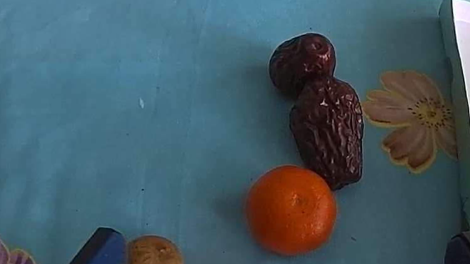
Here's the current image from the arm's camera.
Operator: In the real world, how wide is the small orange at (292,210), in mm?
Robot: 38 mm.
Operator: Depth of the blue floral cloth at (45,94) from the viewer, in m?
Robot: 0.206 m.
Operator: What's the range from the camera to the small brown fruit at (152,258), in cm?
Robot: 14.1 cm.
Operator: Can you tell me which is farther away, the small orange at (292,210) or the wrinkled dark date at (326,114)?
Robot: The wrinkled dark date.
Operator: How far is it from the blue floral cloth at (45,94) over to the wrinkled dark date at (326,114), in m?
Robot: 0.171 m.
